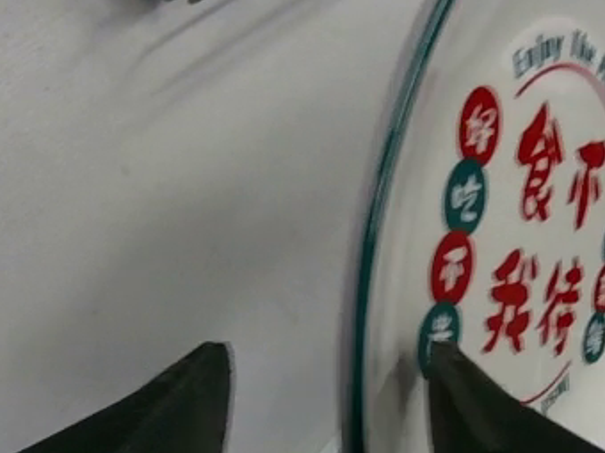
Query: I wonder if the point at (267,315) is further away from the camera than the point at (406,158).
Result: Yes.
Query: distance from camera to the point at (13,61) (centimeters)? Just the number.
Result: 36.7
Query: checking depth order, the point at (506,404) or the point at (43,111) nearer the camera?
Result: point at (506,404)
